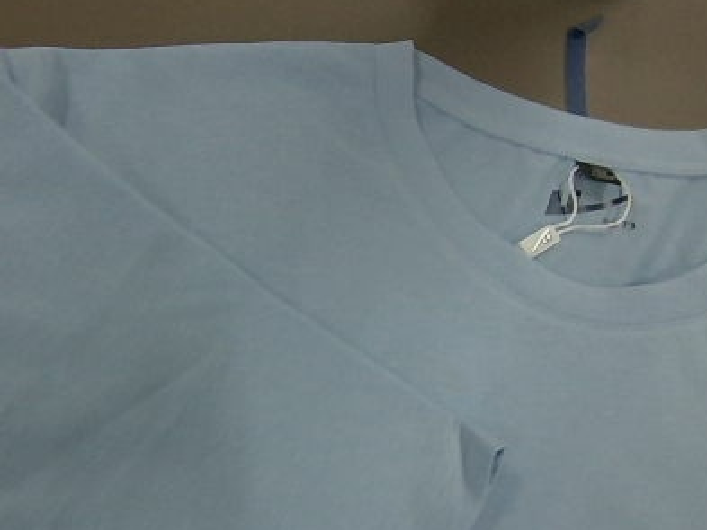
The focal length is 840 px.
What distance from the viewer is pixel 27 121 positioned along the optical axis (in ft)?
0.95

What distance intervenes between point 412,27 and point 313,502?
20.5cm

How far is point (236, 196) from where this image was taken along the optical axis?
0.30m

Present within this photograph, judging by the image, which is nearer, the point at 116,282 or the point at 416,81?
the point at 116,282

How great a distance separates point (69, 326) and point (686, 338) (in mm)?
231

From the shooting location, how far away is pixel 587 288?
1.084 ft

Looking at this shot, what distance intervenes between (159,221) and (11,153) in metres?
0.06

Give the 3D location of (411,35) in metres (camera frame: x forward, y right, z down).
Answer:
(0.360, 0.024, -0.096)

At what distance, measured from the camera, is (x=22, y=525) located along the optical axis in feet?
0.77

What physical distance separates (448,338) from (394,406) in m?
0.04

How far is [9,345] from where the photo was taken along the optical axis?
255 millimetres

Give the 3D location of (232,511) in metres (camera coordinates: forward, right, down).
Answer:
(0.253, -0.037, 0.076)

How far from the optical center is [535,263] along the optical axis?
0.33 metres

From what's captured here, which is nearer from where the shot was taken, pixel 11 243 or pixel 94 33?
pixel 11 243

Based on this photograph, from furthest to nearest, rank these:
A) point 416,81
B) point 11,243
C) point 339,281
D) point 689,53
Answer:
point 689,53 > point 416,81 > point 339,281 > point 11,243

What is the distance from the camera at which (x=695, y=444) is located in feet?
1.03

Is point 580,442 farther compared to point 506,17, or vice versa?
point 506,17

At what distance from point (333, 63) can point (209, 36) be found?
0.05 metres

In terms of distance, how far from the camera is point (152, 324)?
0.27 meters

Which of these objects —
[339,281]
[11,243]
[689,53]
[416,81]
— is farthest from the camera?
[689,53]

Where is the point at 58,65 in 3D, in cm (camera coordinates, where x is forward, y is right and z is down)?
(30.3, -10.7, -7.2)

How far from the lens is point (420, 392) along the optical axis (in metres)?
0.29

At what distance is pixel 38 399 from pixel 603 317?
208 millimetres
